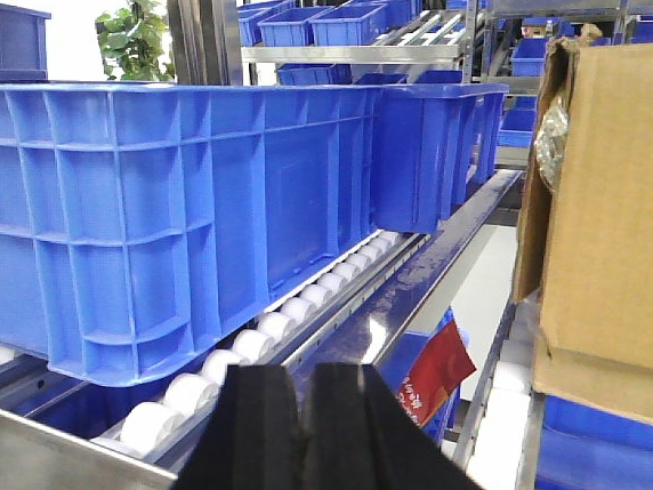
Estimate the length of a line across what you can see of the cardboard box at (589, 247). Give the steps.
Physical size ≈ 19.4 cm
Opposite edges: (589, 48), (589, 404)
Size in the image = 404 - 48 = 356 px
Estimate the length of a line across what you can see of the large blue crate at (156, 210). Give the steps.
Physical size ≈ 16.0 cm
Opposite edges: (156, 85), (156, 378)
Size in the image = 378 - 85 = 293 px
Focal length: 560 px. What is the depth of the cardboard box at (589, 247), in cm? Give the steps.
Distance = focal length × physical size / size in the image = 560 × 19.4 / 356 = 30.5 cm
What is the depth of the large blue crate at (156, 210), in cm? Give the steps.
Distance = focal length × physical size / size in the image = 560 × 16.0 / 293 = 30.6 cm
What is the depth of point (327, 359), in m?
0.343
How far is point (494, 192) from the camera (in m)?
0.799
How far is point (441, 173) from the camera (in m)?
0.659
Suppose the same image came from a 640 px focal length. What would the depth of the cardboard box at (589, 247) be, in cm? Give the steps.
Distance = focal length × physical size / size in the image = 640 × 19.4 / 356 = 34.9 cm
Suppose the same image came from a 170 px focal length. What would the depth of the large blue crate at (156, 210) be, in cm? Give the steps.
Distance = focal length × physical size / size in the image = 170 × 16.0 / 293 = 9.3 cm
